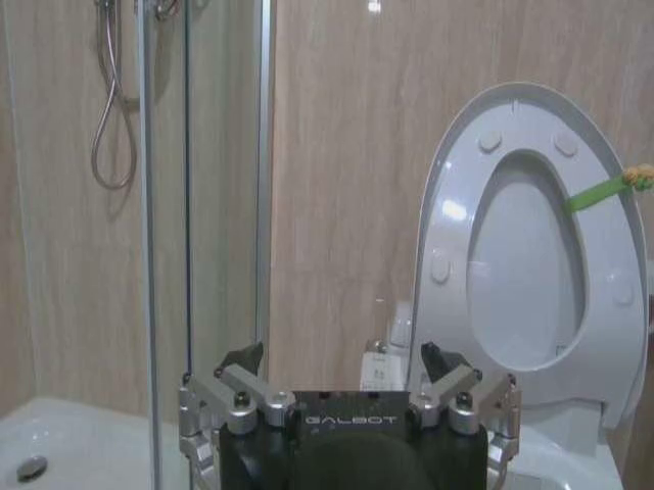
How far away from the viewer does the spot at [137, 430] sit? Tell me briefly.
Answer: It's roughly 111.5 centimeters from the lens.
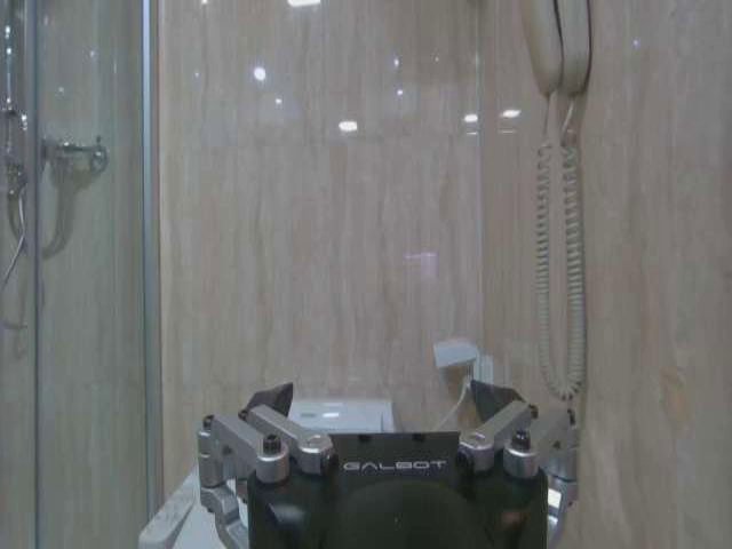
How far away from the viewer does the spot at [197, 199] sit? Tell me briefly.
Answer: It's roughly 122.5 centimeters from the lens.
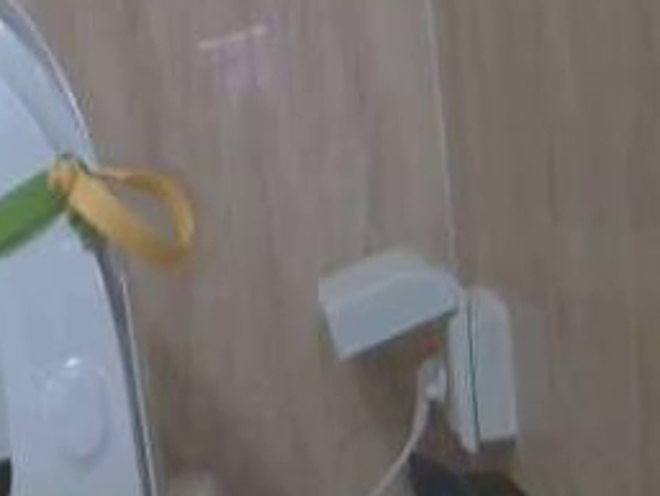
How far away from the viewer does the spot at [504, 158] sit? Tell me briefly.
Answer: It's roughly 71.1 centimeters from the lens.
